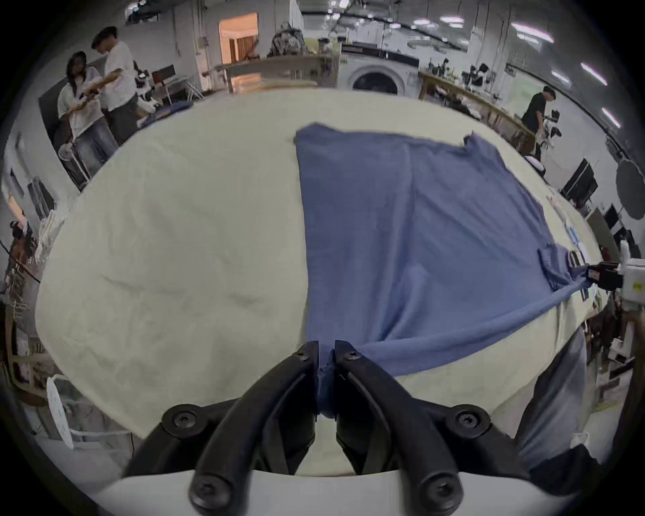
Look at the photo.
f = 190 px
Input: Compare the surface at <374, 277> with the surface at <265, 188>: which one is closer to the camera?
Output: the surface at <374, 277>
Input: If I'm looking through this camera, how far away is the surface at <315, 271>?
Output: 8 inches
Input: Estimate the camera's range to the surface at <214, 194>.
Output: 10 inches
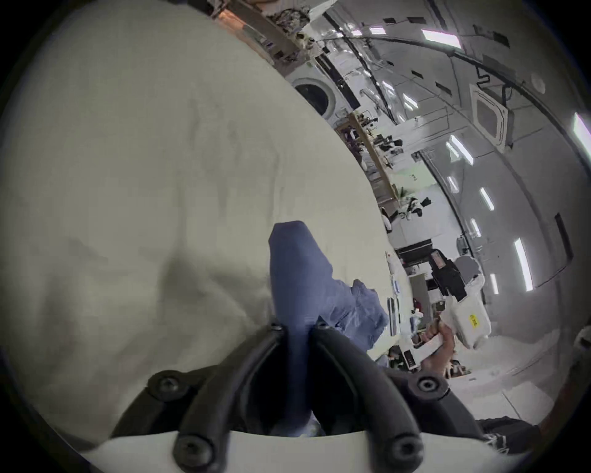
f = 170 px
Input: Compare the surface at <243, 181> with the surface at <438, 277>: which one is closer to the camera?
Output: the surface at <243, 181>
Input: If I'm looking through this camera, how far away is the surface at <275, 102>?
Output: 16 inches
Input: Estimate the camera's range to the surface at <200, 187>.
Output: 7 inches
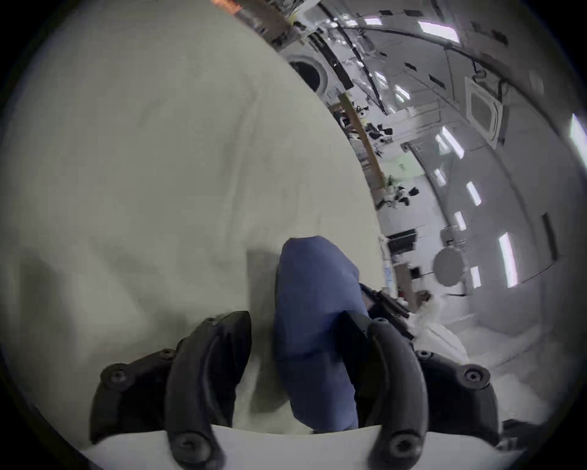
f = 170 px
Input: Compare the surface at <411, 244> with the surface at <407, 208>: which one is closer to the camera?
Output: the surface at <407, 208>
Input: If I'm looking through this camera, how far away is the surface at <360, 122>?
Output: 53 inches
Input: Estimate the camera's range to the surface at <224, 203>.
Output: 5 inches
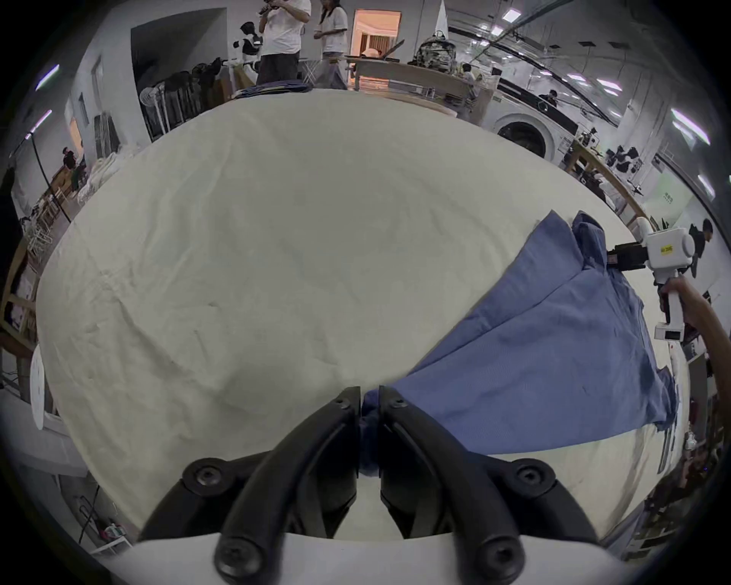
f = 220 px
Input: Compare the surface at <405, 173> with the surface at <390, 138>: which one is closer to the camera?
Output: the surface at <405, 173>
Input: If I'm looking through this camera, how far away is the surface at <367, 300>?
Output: 6 inches
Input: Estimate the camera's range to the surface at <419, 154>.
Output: 12 inches
